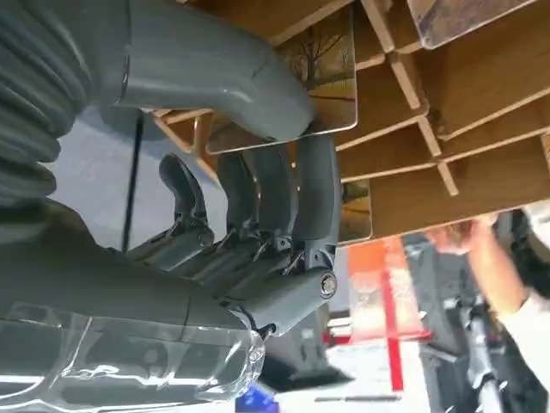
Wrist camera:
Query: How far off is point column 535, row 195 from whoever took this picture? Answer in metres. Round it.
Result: 0.17
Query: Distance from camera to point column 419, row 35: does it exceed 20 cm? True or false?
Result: false
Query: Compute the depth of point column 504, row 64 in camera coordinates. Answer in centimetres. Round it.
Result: 15
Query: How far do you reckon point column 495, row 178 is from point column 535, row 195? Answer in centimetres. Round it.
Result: 2
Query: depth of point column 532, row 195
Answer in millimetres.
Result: 171
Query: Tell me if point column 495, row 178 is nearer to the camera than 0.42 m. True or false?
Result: true
